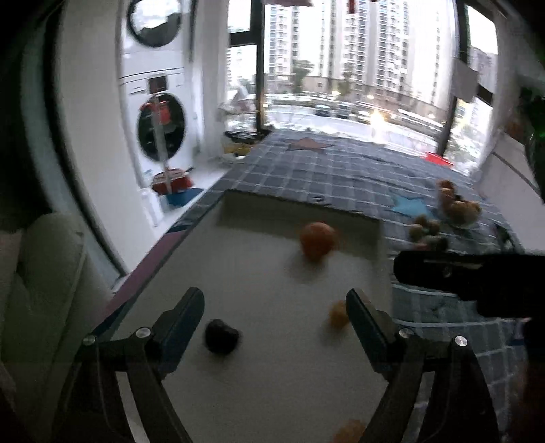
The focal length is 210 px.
Estimate the distance between the camera and the spot at pixel [436, 298]. (in centimeters)
18.5 cm
Can you see whether the spot at pixel [151, 155] or the spot at pixel [338, 273] is farther from the camera?
The spot at pixel [151, 155]
Give the depth of the spot at pixel [155, 159] relative to the camera. (in centimeters)
118.4 cm
Estimate how far from the lens the spot at pixel [201, 180] is. (in centimeters)
152.6 cm
Please report the distance between the lens and the spot at pixel [313, 63]. (in centimeters)
150.5 cm
Estimate depth: the spot at pixel [275, 224]. (in centimeters)
27.1 cm
Measure how far the spot at pixel [201, 180] and the spot at pixel [155, 159] are from each other. (in centimeters)
42.3 cm
